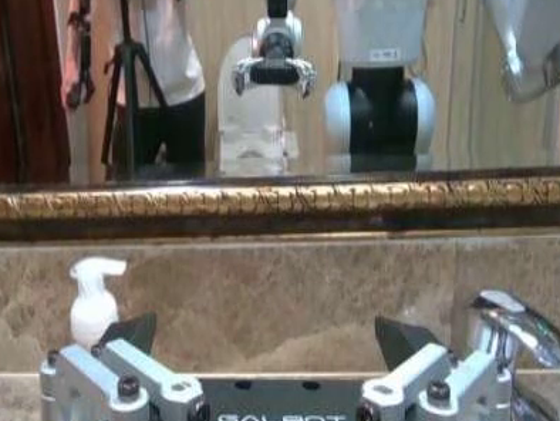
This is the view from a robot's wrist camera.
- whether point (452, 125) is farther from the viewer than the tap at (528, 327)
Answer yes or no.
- yes
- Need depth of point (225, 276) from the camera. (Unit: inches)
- Close to 20.1 inches.
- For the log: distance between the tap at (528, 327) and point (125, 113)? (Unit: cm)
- 135.0 centimeters
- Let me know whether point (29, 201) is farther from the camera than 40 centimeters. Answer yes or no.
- yes
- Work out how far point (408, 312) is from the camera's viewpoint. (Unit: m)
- It's roughly 0.521 meters from the lens.
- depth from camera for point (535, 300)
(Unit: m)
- The depth is 0.516 meters.
